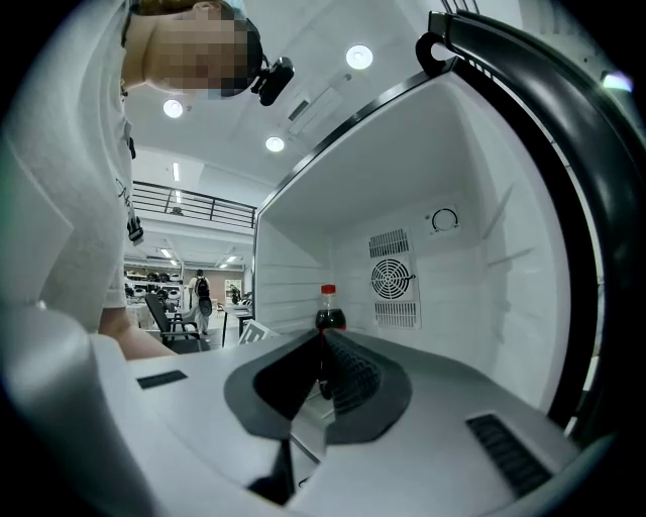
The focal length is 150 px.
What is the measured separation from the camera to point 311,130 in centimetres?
311.4

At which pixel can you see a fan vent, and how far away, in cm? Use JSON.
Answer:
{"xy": [391, 278], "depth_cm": 30.5}

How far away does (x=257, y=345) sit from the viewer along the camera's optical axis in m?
0.076

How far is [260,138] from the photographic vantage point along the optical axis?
3088mm

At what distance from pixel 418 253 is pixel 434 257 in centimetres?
3.2

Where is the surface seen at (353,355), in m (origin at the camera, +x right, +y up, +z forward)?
(0.016, -0.054, 0.073)

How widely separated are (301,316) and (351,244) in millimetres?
219

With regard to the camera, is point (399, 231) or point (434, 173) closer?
point (434, 173)

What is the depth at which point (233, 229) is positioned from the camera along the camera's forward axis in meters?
3.802

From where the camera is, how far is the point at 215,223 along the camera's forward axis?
3.476m

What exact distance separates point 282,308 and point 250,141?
174.96 inches

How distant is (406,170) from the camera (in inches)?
7.23

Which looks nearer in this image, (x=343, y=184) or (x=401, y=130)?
(x=401, y=130)

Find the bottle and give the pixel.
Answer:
(327, 308)

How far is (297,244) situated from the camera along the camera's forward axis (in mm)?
373

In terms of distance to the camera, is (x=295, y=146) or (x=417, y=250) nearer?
(x=417, y=250)

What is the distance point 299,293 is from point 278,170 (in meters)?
4.903

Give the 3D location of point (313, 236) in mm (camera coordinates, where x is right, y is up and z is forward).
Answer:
(-29, 51, 408)

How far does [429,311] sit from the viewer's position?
0.793 feet
